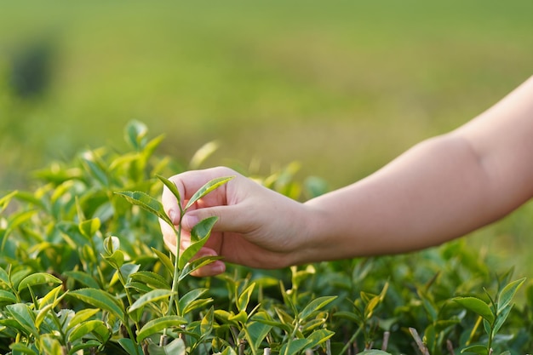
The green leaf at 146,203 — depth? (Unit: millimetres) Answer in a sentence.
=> From the lens, the green leaf at 146,203 is about 1206 millimetres away.
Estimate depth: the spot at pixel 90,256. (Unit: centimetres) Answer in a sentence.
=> The spot at pixel 90,256 lies at roughly 142.8 centimetres from the camera.
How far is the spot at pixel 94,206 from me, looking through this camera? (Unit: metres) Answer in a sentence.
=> The camera is separated from the spot at pixel 94,206 by 1.588 metres.
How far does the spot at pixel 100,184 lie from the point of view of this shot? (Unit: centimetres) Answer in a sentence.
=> The camera is separated from the spot at pixel 100,184 by 162.0 centimetres.
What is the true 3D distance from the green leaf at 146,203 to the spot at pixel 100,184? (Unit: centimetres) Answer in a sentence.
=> Measured point to point, the green leaf at 146,203 and the spot at pixel 100,184 are 42.7 centimetres apart.
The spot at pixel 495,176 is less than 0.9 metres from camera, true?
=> Nope
